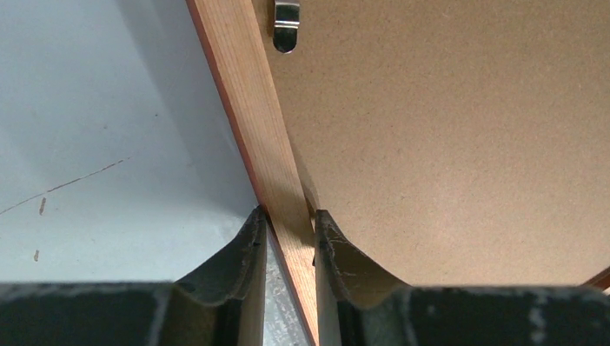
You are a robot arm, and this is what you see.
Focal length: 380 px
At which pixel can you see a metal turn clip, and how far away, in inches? x=284, y=7, 4.3 inches
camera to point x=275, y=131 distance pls 4.9 inches
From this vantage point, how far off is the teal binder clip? no teal binder clip in this image
